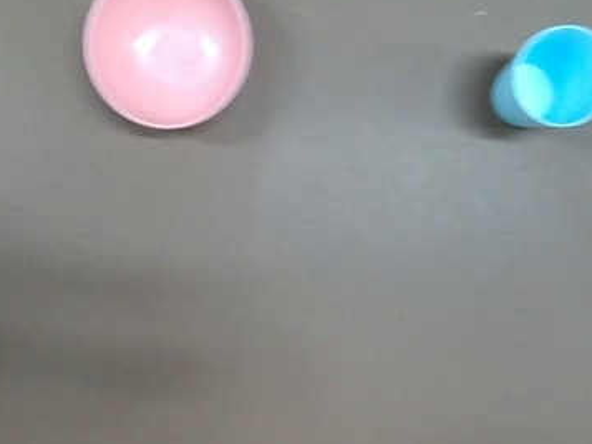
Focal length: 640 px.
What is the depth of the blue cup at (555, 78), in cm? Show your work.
Real size ≈ 7.9 cm
Edges: (555, 27), (555, 126)
Apparent size = 126 - 27 = 99 px
Distance = focal length * real size / apparent size = 640 * 7.9 / 99 = 51.1 cm
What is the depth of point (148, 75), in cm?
55.9
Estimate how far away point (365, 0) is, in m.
0.555
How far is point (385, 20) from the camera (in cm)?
55.6
